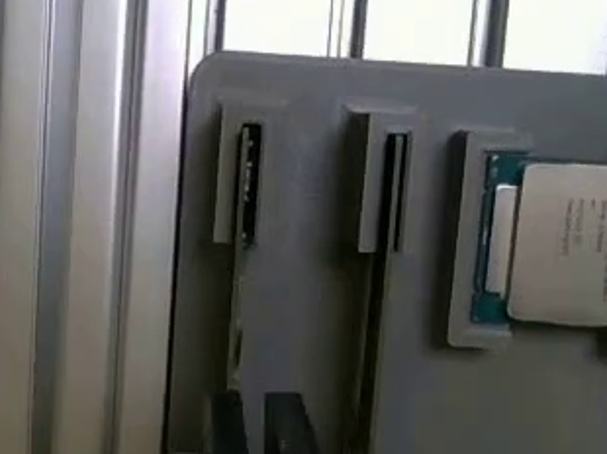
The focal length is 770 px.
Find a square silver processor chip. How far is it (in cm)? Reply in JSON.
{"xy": [590, 216], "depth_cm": 19.9}
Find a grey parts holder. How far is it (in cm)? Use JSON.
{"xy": [337, 304], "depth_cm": 21.7}
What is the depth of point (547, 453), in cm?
21.9
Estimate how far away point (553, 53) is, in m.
0.215
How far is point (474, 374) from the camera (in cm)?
21.8
